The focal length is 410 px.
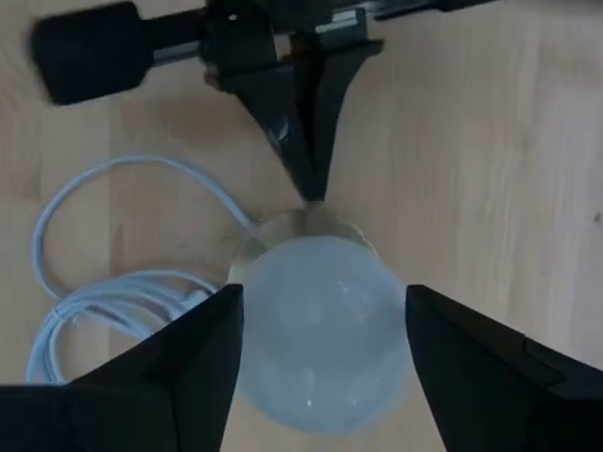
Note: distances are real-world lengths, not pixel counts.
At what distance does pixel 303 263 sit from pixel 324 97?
9.3 centimetres

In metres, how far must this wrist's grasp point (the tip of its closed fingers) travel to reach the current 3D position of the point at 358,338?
0.01

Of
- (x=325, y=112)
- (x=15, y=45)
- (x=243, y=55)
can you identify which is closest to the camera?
(x=243, y=55)

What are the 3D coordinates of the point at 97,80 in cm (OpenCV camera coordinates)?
(-7.1, -5.0, 13.9)

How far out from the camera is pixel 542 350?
70 millimetres

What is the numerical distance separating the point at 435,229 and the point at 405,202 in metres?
0.03

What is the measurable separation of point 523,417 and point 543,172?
23.9 cm

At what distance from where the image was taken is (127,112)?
24.0cm

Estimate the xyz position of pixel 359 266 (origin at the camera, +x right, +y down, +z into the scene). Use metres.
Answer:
(0.015, 0.011, 0.108)

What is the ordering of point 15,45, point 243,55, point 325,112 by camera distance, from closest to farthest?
point 243,55
point 325,112
point 15,45

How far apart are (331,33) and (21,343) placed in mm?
259

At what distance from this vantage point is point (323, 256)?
4.26 inches

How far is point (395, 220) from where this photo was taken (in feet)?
0.85

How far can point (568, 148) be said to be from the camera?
0.851 ft

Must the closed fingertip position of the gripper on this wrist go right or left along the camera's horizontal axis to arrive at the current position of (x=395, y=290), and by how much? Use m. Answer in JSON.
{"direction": "right", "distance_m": 0.018}

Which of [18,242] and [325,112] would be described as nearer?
[325,112]

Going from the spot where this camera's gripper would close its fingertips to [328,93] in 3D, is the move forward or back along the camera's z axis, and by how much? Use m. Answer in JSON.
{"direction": "forward", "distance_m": 0.064}

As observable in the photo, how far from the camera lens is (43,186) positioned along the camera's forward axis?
242mm

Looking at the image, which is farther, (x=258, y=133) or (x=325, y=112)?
(x=258, y=133)

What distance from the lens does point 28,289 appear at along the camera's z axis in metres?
0.25

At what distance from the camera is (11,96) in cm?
23.4

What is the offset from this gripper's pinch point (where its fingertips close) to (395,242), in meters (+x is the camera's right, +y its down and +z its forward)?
(0.052, -0.008, 0.150)

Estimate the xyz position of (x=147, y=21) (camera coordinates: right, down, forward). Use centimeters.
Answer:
(-5.6, -7.4, 14.6)

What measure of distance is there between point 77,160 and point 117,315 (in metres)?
0.10

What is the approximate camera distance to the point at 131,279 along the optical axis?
24.9 centimetres

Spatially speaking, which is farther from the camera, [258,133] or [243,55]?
[258,133]

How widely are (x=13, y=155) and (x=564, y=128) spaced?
0.34 m
